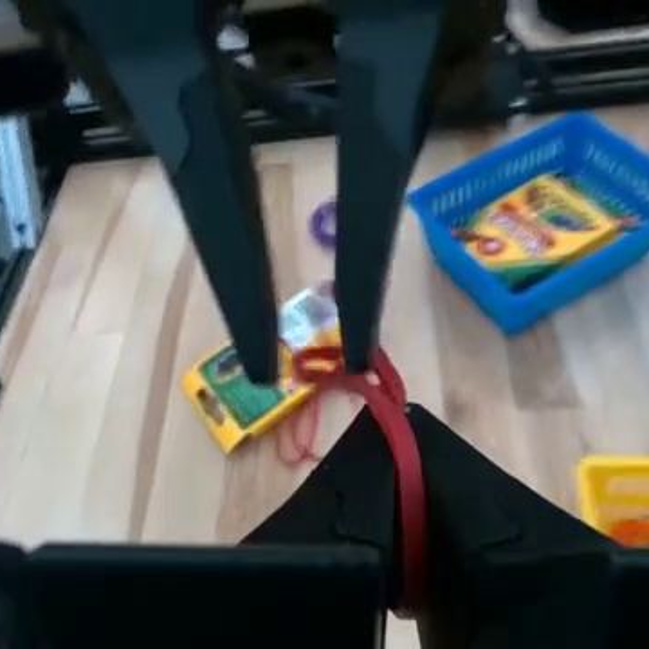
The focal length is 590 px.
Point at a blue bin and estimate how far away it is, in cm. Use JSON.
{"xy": [574, 150], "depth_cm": 42.8}
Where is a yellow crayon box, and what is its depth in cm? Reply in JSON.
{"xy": [240, 406], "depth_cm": 36.3}
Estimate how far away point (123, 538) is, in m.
0.334
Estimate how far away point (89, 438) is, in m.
0.376
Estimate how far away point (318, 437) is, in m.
0.357
